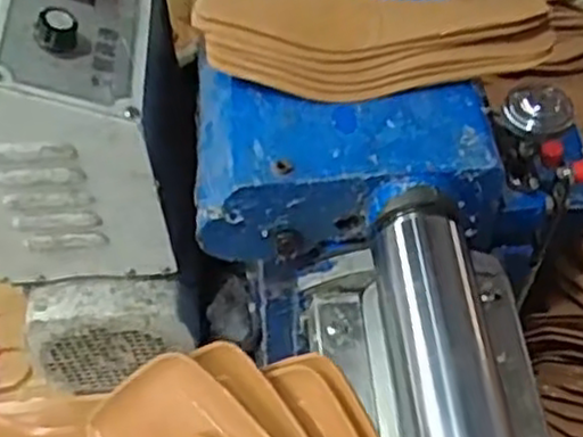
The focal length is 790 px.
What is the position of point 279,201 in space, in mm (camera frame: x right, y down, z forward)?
(-7, -9, 454)

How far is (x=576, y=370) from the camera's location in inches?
24.20

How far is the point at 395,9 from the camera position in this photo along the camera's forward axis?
0.49m

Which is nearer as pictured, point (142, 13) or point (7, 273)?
point (142, 13)

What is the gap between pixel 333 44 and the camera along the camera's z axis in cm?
47.7

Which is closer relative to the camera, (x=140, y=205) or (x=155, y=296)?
(x=140, y=205)

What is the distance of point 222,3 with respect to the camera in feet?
1.59

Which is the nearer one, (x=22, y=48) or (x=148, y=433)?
(x=148, y=433)

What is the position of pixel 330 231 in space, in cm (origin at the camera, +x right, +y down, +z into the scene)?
(2.4, 0.8, 48.1)

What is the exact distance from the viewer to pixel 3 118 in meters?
0.48

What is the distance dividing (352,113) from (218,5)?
0.10 m

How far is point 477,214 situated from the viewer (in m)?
0.47

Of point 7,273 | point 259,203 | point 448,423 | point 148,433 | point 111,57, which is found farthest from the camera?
point 7,273

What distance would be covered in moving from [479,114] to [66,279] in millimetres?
338

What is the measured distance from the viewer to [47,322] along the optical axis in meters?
0.61

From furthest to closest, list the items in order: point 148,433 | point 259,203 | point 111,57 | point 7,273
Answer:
point 7,273
point 111,57
point 259,203
point 148,433

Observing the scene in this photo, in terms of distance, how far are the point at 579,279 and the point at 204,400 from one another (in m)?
0.48

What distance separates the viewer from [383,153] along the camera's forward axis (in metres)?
0.46

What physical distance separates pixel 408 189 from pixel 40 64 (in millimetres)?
231

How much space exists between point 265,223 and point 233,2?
0.447 feet

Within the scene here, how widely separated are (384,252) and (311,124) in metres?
0.09

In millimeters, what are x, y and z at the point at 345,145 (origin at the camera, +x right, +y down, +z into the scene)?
(32, -43, 461)

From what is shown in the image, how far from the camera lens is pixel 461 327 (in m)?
0.40
